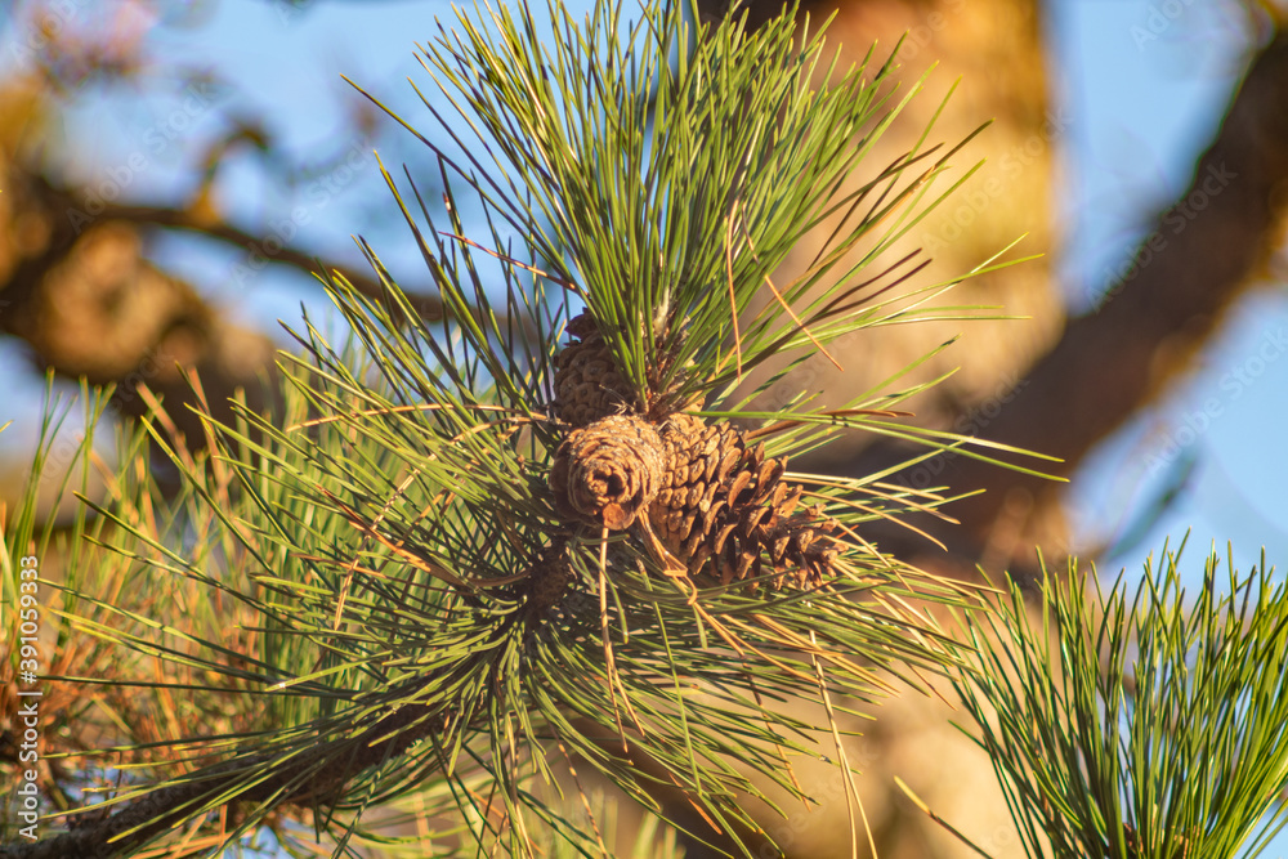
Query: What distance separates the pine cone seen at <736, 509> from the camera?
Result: 29.6 centimeters
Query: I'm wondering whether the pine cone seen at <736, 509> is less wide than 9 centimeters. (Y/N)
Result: Y
